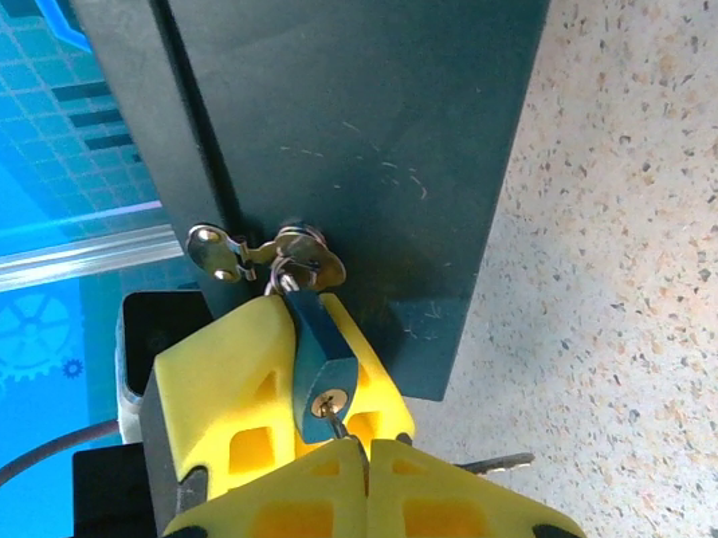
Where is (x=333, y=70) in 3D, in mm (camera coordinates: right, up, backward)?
(-5, 36, -94)

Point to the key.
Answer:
[342,431]

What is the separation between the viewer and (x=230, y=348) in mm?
115

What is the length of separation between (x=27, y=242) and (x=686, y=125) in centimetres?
90.4

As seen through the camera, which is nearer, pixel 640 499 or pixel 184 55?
pixel 184 55

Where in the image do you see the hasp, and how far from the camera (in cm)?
[244, 252], 12.6 cm

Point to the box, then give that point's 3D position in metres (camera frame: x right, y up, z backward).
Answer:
(359, 122), at (0.000, 0.028, -0.103)

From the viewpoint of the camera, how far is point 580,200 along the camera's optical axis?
0.17 m

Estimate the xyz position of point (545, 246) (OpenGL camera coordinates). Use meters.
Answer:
(0.070, 0.009, -0.198)

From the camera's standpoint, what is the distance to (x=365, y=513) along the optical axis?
67mm

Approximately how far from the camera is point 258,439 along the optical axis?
113 mm

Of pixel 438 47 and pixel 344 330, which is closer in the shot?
pixel 438 47

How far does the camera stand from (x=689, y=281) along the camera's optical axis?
13.2cm

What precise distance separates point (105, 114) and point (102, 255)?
0.29 m

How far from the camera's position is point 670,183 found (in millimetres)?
132

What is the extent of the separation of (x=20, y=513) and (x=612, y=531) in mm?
797

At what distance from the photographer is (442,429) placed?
408mm

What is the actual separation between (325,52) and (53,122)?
648 millimetres

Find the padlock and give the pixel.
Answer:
(321, 364)

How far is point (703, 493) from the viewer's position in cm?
14.2
